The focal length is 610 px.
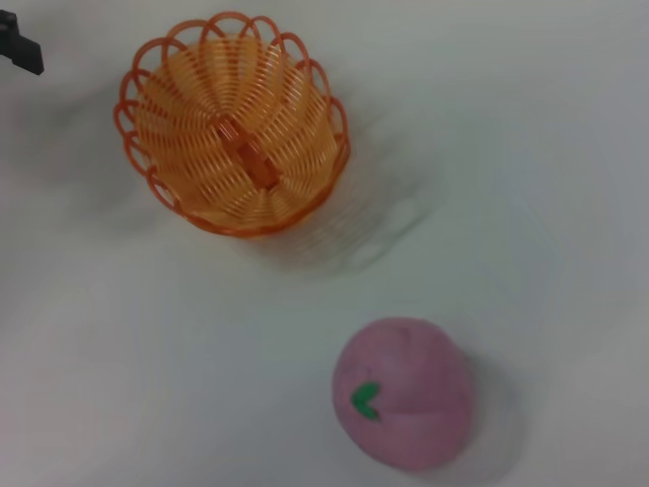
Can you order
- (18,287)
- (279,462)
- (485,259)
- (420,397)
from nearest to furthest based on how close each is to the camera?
(420,397) → (279,462) → (485,259) → (18,287)

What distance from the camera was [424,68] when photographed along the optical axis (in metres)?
0.411

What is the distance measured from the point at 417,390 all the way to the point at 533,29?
0.269m

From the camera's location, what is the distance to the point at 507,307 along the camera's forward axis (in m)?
0.318

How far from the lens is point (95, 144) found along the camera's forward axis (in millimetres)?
434

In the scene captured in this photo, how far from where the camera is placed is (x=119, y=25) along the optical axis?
19.61 inches

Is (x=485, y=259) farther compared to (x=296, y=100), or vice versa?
(x=296, y=100)

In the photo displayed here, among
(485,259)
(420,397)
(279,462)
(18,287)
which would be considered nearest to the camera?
(420,397)

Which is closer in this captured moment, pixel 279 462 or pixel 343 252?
pixel 279 462

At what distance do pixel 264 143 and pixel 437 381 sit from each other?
0.203 m

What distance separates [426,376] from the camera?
26.3 centimetres

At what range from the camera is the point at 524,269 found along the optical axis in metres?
0.327

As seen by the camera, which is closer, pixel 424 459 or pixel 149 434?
pixel 424 459

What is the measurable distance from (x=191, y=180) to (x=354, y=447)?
7.47 inches

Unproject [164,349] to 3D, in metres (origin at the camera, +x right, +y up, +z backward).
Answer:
(-0.093, -0.058, -0.343)

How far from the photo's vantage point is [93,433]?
326 millimetres

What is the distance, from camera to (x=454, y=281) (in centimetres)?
33.1

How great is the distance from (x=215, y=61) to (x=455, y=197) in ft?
0.627

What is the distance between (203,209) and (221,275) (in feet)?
0.133

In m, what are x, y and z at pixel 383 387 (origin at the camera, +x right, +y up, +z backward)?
(0.023, -0.061, -0.264)

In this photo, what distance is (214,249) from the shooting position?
0.371 metres

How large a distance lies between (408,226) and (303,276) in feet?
0.218

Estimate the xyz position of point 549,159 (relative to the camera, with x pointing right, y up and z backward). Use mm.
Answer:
(126, 49, -357)
